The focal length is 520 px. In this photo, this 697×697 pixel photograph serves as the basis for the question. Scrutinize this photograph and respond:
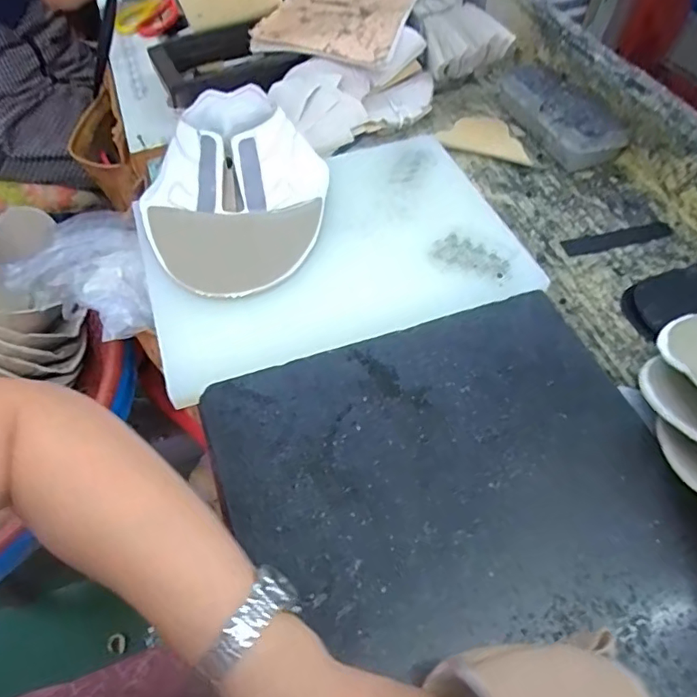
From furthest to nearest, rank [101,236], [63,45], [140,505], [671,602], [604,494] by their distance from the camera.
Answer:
[63,45], [101,236], [604,494], [671,602], [140,505]

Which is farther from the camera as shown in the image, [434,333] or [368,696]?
[434,333]

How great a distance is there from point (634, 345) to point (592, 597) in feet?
0.79

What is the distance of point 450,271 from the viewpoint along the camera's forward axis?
487mm

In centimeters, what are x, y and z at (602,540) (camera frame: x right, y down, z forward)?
(16.4, 12.4, 33.5)

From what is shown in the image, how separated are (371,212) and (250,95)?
192 millimetres

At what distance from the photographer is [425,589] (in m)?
0.32

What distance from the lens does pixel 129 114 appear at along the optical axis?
2.390 ft

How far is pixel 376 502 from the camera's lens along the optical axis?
13.82 inches

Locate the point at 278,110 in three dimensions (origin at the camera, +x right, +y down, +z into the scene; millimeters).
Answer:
(-75, -253, 551)

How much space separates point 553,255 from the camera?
0.54m

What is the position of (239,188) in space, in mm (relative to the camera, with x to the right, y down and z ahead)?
(-111, -164, 533)

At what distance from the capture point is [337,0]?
75.5cm

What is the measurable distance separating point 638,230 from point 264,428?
451 millimetres

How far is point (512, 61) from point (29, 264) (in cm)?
71.4

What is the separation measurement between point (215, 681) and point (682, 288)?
50.2 cm

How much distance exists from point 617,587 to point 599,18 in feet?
8.63

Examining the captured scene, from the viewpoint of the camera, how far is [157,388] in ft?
2.81

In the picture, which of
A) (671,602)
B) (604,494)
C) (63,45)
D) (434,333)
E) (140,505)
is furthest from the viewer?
(63,45)

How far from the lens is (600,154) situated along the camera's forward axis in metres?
0.60

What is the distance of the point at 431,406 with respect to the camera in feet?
1.29

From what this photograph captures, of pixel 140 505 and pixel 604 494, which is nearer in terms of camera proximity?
pixel 140 505

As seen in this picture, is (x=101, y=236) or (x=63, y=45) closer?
(x=101, y=236)
